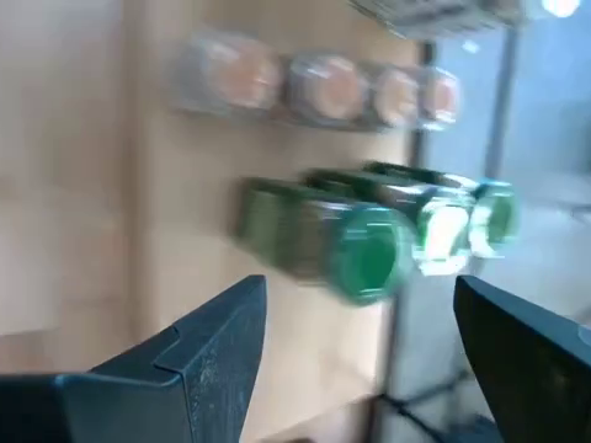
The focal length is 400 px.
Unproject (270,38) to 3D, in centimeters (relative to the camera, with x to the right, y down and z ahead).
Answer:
(-1.4, -10.7, 23.5)

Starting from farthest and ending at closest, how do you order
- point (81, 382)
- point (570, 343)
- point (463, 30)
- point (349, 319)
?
point (349, 319)
point (463, 30)
point (570, 343)
point (81, 382)

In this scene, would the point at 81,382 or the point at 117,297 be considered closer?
the point at 81,382

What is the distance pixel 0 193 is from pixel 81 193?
38 mm

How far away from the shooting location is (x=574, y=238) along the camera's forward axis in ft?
8.135

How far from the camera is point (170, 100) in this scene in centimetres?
21.2

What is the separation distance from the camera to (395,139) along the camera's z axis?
1.007 ft

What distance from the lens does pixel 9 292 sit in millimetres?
236

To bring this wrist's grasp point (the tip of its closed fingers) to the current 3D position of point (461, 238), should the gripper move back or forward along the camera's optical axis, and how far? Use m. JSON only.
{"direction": "forward", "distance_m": 0.092}

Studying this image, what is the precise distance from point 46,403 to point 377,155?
0.285m

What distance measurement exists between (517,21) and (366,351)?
0.270 metres

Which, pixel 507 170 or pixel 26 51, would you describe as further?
pixel 507 170

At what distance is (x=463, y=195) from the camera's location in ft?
0.663

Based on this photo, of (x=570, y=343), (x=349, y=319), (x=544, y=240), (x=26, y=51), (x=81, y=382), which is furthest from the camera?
(x=544, y=240)

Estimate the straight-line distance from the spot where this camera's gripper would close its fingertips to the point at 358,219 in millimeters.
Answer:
58

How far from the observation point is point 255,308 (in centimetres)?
9.2

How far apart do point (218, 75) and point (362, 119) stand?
91 millimetres

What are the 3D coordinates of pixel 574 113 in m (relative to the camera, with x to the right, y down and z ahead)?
(1.568, -0.607, 2.120)

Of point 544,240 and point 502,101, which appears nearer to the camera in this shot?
point 502,101

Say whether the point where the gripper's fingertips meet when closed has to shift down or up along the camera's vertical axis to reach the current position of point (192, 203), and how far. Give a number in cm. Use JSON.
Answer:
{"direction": "up", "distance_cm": 2.9}

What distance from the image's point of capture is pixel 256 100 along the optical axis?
175 mm

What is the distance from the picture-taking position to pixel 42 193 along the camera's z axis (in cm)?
23.3

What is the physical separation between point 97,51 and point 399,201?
0.188 metres

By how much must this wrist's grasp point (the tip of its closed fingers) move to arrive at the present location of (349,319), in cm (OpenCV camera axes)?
(2.6, 6.2, 21.7)

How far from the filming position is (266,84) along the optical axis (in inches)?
6.92

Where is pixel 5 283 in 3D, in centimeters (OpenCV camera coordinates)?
(-16.2, 3.5, 23.4)
